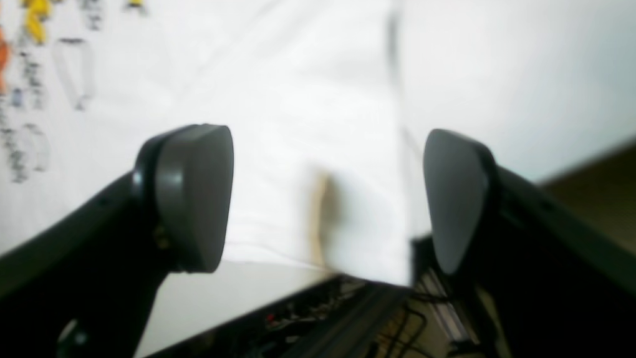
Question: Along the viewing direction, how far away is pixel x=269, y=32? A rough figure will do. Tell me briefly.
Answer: Maybe 181 mm.

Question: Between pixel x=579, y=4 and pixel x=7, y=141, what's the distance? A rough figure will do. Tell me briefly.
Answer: The distance is about 528 mm.

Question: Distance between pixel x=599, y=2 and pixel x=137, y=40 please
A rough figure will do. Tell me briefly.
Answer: They're about 261 mm apart.

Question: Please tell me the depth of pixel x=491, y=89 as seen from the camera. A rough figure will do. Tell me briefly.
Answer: Looks like 130 mm.

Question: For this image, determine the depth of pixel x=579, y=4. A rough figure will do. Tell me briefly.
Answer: 113 mm or so.

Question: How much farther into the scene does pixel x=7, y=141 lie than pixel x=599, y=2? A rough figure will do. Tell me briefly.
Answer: My estimate is 287 mm.

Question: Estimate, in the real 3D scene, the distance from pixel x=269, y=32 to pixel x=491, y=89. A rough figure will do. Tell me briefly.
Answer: Somewhere around 114 mm.

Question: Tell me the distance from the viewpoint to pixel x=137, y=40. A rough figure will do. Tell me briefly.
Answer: Pixel x=137, y=40 sits about 243 mm away.

